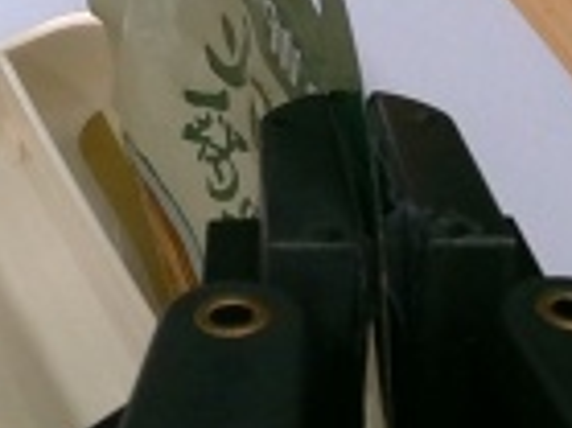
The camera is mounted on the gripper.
1. Identify whichever of pixel (67, 121) and pixel (565, 294) lies farther from the camera.
pixel (67, 121)
2. Check if pixel (549, 18) is closer to camera than pixel (154, 281). True or false?
false
3. how far pixel (154, 281) from pixel (67, 121)
Round it.
5 cm
